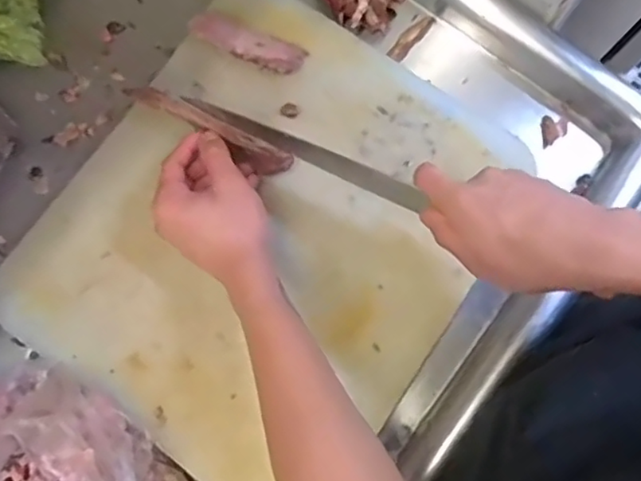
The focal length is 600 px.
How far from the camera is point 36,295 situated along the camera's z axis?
1.735ft

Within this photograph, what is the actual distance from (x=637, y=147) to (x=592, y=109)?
0.052m

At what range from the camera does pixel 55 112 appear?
576 mm

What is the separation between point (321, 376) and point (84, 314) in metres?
0.235

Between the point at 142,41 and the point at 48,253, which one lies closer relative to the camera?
the point at 48,253

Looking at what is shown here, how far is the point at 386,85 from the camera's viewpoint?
0.550m

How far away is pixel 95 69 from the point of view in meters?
0.587

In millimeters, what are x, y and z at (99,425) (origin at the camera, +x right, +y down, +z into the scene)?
(-171, 142, 488)

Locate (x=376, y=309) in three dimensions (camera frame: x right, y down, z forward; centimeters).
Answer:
(4.9, 5.9, 53.3)

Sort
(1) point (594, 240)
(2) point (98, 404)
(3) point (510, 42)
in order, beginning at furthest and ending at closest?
(3) point (510, 42)
(2) point (98, 404)
(1) point (594, 240)

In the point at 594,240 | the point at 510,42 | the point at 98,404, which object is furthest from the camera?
the point at 510,42

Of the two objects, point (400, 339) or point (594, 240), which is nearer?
point (594, 240)

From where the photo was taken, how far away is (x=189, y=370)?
0.520 meters

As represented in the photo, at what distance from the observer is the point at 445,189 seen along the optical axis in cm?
42.2

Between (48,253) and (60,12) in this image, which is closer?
(48,253)

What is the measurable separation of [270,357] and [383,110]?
255 millimetres

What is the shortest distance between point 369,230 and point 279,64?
173 millimetres

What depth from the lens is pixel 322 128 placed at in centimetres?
55.2

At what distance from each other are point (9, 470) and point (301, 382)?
25.0 cm

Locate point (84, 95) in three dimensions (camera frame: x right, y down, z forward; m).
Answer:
(-0.229, -0.141, 0.581)

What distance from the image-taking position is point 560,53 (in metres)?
0.542

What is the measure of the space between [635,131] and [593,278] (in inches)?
9.40

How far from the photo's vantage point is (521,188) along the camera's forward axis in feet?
1.298
